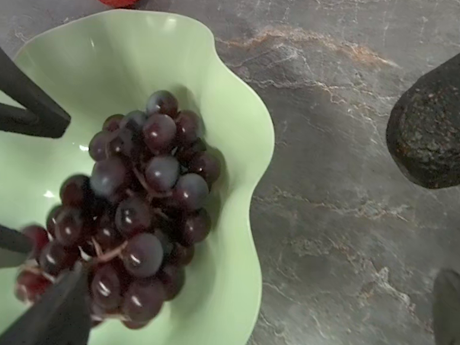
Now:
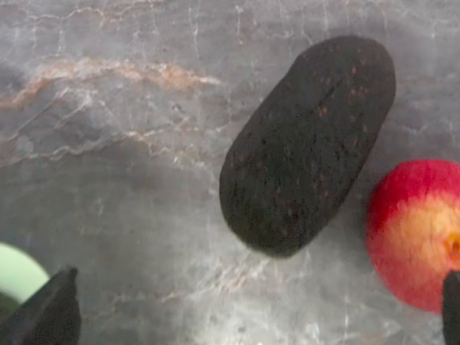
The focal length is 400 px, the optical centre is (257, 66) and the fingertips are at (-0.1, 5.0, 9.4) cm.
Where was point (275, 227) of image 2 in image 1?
[435, 141]
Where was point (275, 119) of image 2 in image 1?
[450, 69]
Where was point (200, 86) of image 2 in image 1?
[381, 65]
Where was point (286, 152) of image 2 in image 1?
[454, 92]
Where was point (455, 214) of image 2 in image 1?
out of view
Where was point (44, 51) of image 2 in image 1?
[273, 17]
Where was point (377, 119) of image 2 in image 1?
out of view
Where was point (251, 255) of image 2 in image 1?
[394, 195]
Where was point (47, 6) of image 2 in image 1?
out of view
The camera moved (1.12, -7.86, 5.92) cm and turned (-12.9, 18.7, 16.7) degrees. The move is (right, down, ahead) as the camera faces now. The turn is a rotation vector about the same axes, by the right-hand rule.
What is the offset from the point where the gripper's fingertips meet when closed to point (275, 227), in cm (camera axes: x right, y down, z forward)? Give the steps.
In image 1: (435, 141)
Lens distortion: small
With the camera's turn undone = (435, 141) rotated by (12.9, -18.7, -16.7) degrees = (295, 17)
Parallax in y = 17 − 227 = -210 px
Pixels from centre = 17 − 66 = -49 px
Depth = (focal length × move down − pixels from centre × move ahead) ÷ parallax = (400 × (-7.86) − (-49) × 5.92) ÷ (-210) = (-3144 − (-290.08)) ÷ (-210) = -2853.92 ÷ (-210) = 13.6 cm
Right of the camera ≈ 0.6 cm
Down from the camera ≈ 5.1 cm
From the fingertips = (right, down, depth) − fingertips = (0.6, 5.1, 13.6) − (-0.1, 5.0, 9.4) = (0.7, 0.1, 4.2) cm
If I closed now, would that point be between the fingertips? no
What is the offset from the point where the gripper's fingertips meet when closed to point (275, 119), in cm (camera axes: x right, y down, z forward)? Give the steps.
In image 1: (450, 69)
Lens distortion: small
With the camera's turn undone = (450, 69) rotated by (12.9, -18.7, -16.7) degrees = (292, -53)
Parallax in y = -53 − 119 = -172 px
Pixels from centre = -53 − 66 = -119 px
Depth = (focal length × move down − pixels from centre × move ahead) ÷ parallax = (400 × (-7.86) − (-119) × 5.92) ÷ (-172) = (-3144 − (-704.48)) ÷ (-172) = -2439.52 ÷ (-172) = 14.2 cm
Right of the camera ≈ 0.6 cm
Down from the camera ≈ 1.7 cm
From the fingertips = (right, down, depth) − fingertips = (0.6, 1.7, 14.2) − (-0.1, 5.0, 9.4) = (0.7, -3.3, 4.8) cm
If I closed now, would that point be between the fingertips? no
